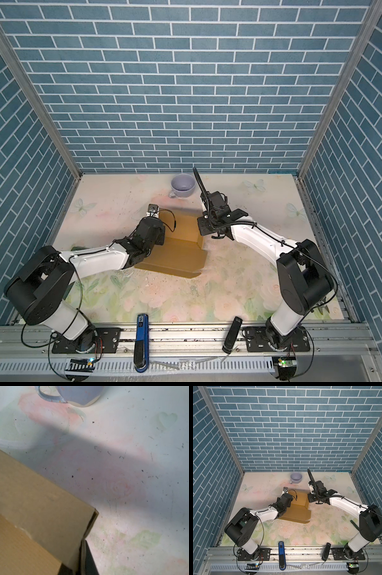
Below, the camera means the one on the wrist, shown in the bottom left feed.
Which one is less deep in the scene, the spot at pixel (123, 497) or the spot at pixel (159, 399)?
A: the spot at pixel (159, 399)
B: the spot at pixel (123, 497)
B
Which one is less deep in the scene, the spot at pixel (104, 554) or the spot at pixel (157, 399)?
A: the spot at pixel (157, 399)
B: the spot at pixel (104, 554)
B
Which one is less deep in the scene, the spot at pixel (130, 449) or the spot at pixel (109, 551)?
A: the spot at pixel (109, 551)
B: the spot at pixel (130, 449)
A
For this image, determine the depth of the spot at pixel (131, 500).
A: 21.3cm
B: 10.1cm
C: 4.8cm
A
I'm wondering how far the spot at pixel (104, 554) is from the spot at pixel (159, 399).
A: 31.0cm
B: 57.0cm
A
What's the distance between the spot at pixel (131, 500) and the spot at pixel (109, 551)?
A: 20.8cm
B: 2.0cm
C: 4.4cm
D: 9.6cm
D
how far between the spot at pixel (123, 497) and the spot at pixel (130, 449)
A: 2.6cm
B: 4.8cm
C: 9.1cm
C
